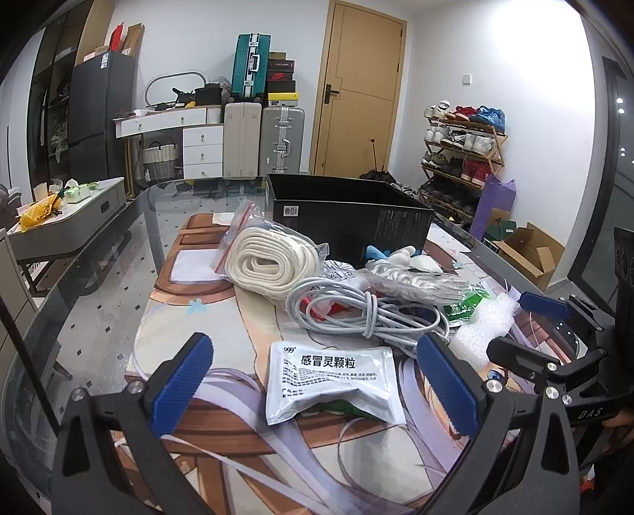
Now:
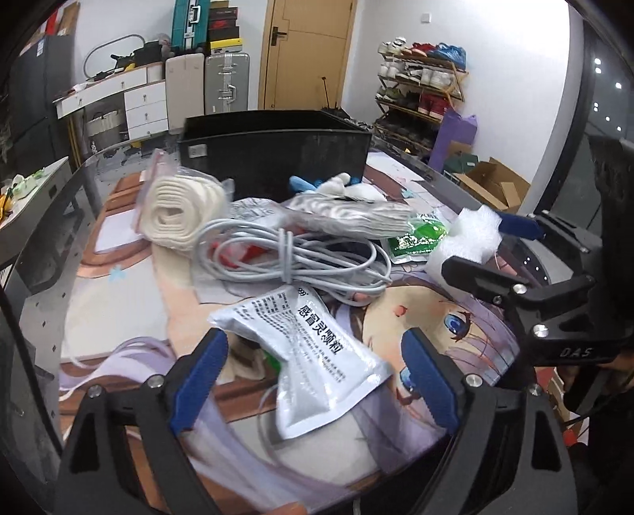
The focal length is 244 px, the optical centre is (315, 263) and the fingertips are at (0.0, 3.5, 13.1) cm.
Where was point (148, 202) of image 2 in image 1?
[237, 248]
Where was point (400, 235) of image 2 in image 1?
[454, 302]
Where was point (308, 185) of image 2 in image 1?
[380, 254]
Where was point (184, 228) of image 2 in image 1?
[277, 279]
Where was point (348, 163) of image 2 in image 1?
[413, 237]
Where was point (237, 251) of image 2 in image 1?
[326, 307]
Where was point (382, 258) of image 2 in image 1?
[442, 322]
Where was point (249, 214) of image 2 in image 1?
[333, 275]
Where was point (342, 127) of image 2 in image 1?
[411, 204]
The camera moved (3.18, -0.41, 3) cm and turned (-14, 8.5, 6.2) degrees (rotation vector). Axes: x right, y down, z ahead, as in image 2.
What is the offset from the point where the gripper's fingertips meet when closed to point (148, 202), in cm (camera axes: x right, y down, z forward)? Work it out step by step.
Match in image 1: (237, 248)
Lens distortion: too large to triangulate
Depth by eye ≈ 15.9 cm
Right of the camera ≈ -13.5 cm
Down from the camera ≈ -5.0 cm
From the fingertips = (right, down, depth) − fingertips = (-13.5, -5.0, 15.9) − (0.0, 3.5, 13.1) = (-13.5, -8.5, 2.8) cm
Between the fingers? no
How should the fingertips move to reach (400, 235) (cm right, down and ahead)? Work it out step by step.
Match in image 1: (454, 302)
Lens distortion: too large to triangulate
Depth by eye ≈ 18.0 cm
Right of the camera ≈ 6.6 cm
Down from the camera ≈ -2.2 cm
From the fingertips = (right, down, depth) − fingertips = (6.6, -2.2, 18.0) − (0.0, 3.5, 13.1) = (6.6, -5.7, 4.9) cm
Between the fingers? no
